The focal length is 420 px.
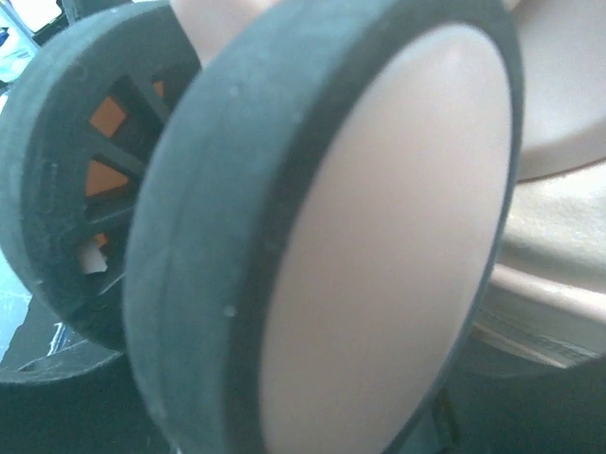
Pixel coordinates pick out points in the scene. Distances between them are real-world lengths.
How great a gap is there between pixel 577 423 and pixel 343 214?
0.03 m

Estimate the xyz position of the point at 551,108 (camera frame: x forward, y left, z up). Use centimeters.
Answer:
(6.5, -3.8, 1.8)

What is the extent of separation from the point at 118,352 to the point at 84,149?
39mm

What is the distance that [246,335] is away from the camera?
0.04 m

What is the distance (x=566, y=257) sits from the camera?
7.2 centimetres

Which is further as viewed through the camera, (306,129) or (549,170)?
(549,170)

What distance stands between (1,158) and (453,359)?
0.08 m

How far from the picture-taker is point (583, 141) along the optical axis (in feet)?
0.21

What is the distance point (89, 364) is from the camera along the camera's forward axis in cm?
6.9

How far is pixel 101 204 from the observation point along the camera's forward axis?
0.07 meters

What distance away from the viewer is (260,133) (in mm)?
35

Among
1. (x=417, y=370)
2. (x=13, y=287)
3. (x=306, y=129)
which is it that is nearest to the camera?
(x=306, y=129)

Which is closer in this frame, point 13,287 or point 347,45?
point 347,45

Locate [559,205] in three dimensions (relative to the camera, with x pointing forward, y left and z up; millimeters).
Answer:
(70, -42, 4)

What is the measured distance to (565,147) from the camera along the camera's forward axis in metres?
0.07

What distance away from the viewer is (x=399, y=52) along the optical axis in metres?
0.04

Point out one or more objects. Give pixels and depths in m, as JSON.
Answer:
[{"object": "wheel", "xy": [358, 247], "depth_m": 0.042}]
